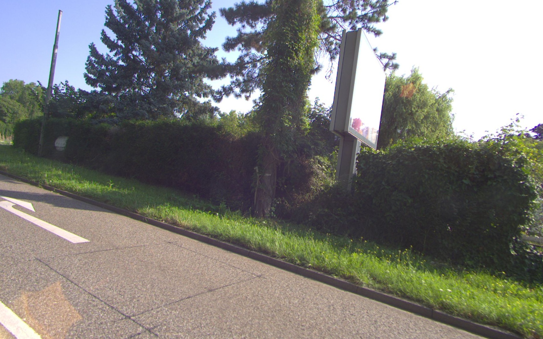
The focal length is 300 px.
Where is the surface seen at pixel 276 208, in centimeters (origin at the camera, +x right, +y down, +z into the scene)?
(13, 104, 824)

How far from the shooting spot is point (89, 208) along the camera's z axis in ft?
24.4

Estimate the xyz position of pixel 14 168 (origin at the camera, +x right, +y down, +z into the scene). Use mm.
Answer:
(-9933, -37, 11700)

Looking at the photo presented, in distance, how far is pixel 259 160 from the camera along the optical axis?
8952mm

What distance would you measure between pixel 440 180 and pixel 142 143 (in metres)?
11.6

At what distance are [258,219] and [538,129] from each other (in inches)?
1950

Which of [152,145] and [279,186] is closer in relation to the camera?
[279,186]

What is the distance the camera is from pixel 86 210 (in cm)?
722

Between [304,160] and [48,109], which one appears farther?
[48,109]

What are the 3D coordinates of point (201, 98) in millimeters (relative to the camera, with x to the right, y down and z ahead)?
(-5155, -5042, 22236)

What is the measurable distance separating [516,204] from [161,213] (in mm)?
7527

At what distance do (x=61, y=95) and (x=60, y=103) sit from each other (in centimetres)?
56

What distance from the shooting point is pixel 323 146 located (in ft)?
29.5

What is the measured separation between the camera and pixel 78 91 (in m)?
17.4

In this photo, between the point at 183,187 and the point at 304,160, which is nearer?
the point at 304,160

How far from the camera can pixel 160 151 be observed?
1229 cm

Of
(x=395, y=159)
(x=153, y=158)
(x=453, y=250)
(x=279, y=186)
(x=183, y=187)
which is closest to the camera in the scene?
(x=453, y=250)

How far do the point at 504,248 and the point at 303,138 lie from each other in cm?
534

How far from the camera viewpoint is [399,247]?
6.68 m

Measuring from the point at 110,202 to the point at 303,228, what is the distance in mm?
5167

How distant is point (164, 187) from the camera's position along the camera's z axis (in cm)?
1250

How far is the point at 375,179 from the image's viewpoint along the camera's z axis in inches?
291

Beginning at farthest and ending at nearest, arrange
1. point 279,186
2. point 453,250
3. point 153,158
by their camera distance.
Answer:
point 153,158 → point 279,186 → point 453,250
